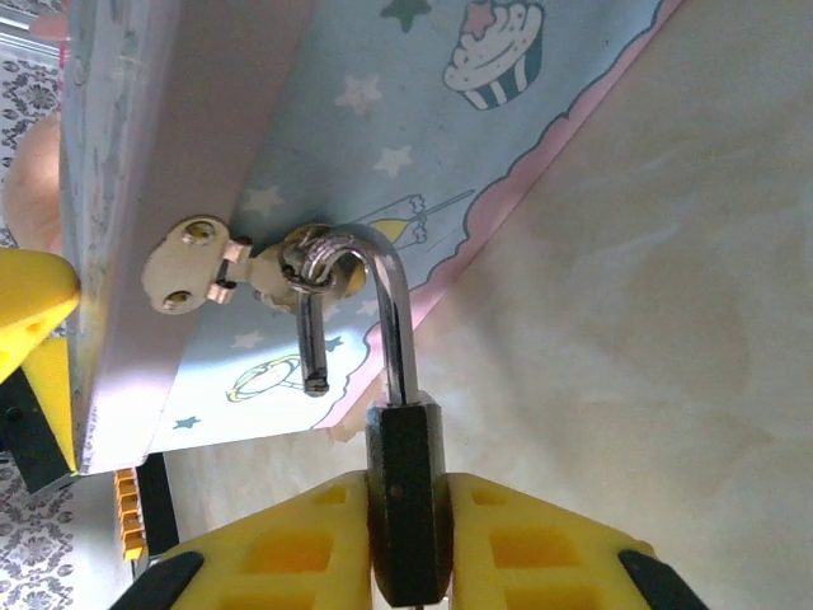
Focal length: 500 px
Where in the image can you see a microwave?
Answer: Can't see any microwave
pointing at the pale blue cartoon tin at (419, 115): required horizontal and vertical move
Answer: 0.2 cm right, 6.6 cm up
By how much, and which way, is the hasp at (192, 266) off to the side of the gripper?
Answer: 3.6 cm left
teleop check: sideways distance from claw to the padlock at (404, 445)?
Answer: 0.1 cm left
